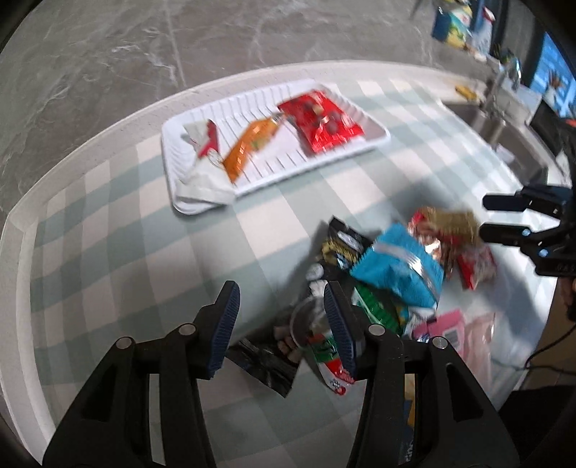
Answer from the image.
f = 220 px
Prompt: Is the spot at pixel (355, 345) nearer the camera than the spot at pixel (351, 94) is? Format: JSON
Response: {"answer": true}

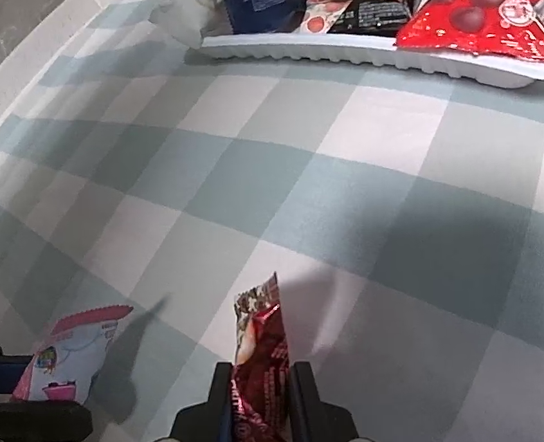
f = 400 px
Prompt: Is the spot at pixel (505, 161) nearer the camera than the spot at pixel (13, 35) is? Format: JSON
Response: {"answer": true}

